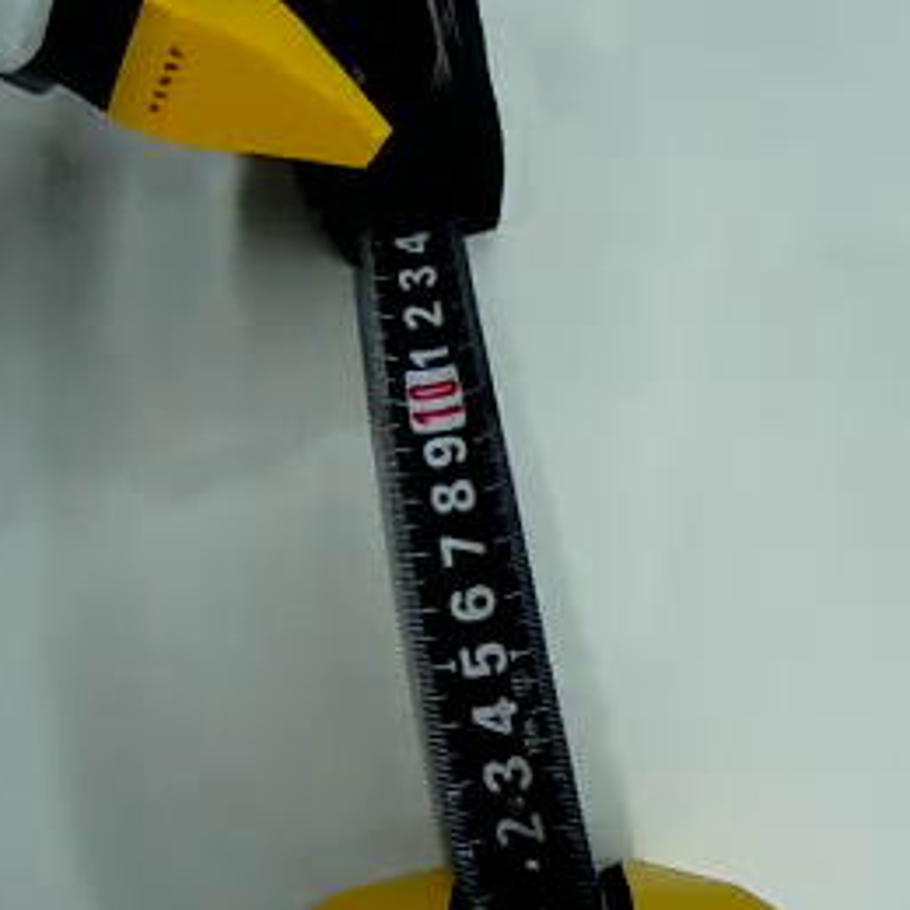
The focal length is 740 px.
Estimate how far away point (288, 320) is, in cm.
15.9
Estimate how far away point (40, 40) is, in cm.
8.4
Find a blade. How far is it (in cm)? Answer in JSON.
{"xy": [460, 530], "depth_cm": 12.8}
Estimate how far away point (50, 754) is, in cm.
13.5
